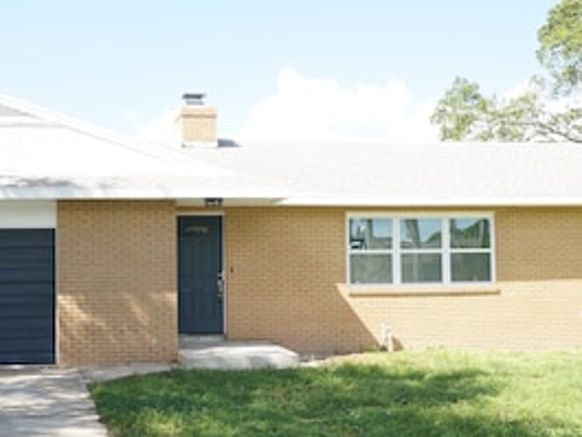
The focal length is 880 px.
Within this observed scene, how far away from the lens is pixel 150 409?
852 cm

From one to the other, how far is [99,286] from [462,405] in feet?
18.4

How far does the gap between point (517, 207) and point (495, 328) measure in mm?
2165

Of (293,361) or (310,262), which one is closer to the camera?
(293,361)

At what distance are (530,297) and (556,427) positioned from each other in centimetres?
818

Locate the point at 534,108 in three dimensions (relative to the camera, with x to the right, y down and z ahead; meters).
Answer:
(10.29, -4.64, 39.24)

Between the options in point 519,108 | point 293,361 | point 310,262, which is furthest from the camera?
point 519,108

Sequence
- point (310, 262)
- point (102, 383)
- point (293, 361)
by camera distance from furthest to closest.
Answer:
point (310, 262) > point (293, 361) > point (102, 383)

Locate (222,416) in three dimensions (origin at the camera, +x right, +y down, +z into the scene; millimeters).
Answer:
(-651, 1875, 8264)

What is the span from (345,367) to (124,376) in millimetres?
3012

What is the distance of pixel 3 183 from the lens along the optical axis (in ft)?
39.4

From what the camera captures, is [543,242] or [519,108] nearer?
[543,242]

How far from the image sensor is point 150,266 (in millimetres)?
12588

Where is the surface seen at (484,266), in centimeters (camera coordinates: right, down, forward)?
(337, 87, 1600)

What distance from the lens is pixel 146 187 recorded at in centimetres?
1230

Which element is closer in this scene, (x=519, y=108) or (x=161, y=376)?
(x=161, y=376)

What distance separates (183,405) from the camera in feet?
29.1

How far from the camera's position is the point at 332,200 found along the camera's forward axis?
581 inches

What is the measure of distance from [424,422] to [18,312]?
22.0 ft

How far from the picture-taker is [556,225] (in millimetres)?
16313

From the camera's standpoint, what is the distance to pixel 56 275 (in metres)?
12.4

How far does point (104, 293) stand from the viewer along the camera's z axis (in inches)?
489

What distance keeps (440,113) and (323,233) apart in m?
25.9
